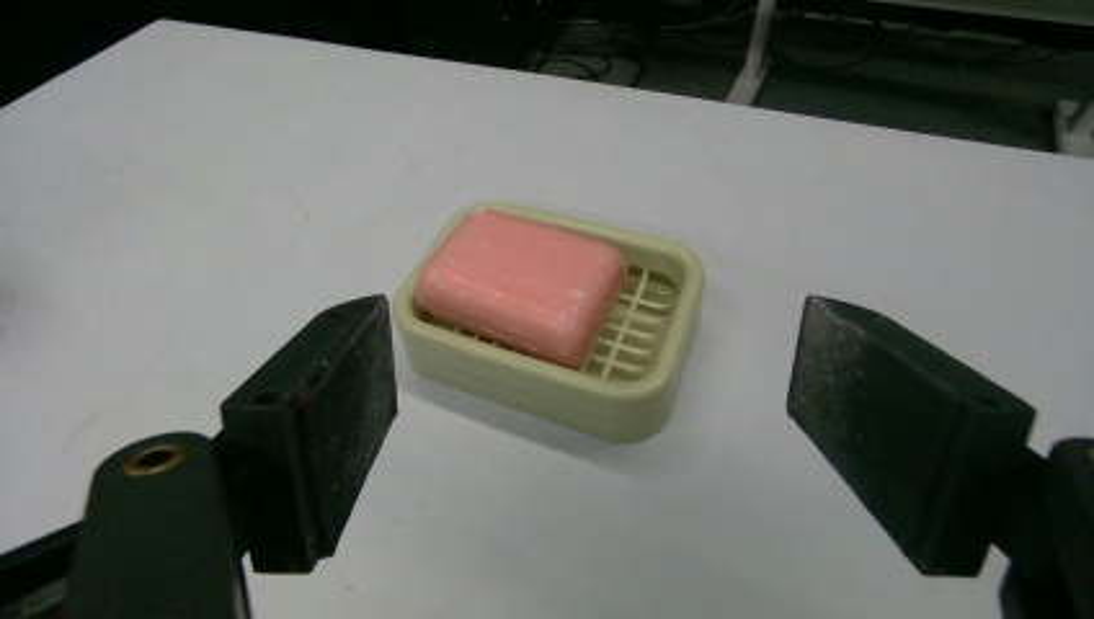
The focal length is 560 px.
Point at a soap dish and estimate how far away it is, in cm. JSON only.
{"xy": [610, 398], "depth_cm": 20.4}
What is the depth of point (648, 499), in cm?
21.0
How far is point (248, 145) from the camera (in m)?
0.382
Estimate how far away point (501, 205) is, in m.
0.273
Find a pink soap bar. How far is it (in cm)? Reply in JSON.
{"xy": [517, 282], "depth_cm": 22.3}
